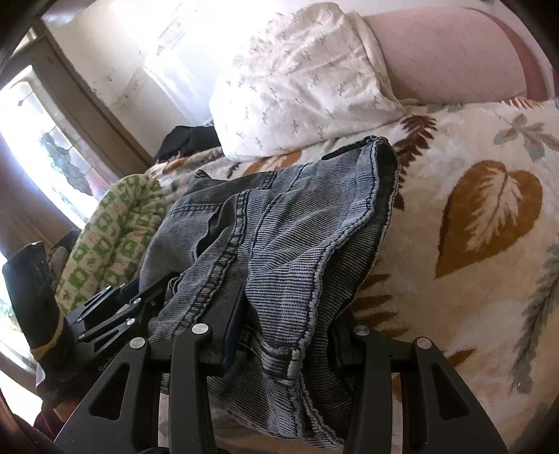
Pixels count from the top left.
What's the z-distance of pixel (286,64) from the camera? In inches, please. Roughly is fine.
Around 11 inches.

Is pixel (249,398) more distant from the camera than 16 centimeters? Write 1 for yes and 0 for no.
0

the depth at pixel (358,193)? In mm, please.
That's 109 millimeters.

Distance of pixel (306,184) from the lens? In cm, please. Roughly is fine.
I'd estimate 14 centimeters.

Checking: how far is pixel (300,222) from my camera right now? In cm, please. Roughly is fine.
Pixel (300,222) sits about 11 centimeters away.

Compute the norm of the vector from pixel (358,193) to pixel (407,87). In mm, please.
350 millimeters or so.

